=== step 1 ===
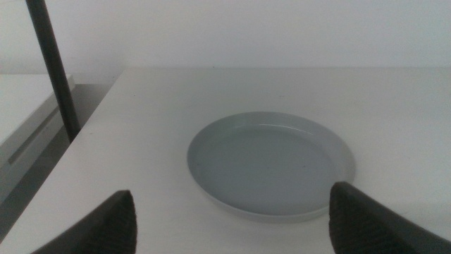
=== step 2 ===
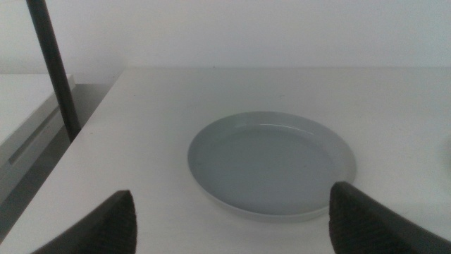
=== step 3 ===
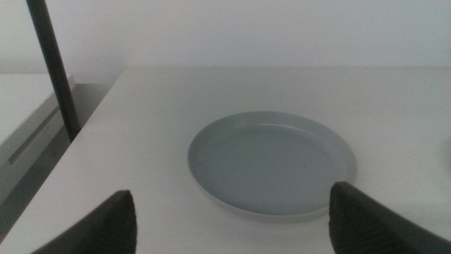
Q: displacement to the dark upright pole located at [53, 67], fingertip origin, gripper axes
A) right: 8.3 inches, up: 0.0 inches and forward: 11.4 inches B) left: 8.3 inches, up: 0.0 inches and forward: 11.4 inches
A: B
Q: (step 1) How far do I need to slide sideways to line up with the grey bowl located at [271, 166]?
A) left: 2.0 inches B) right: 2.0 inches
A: B
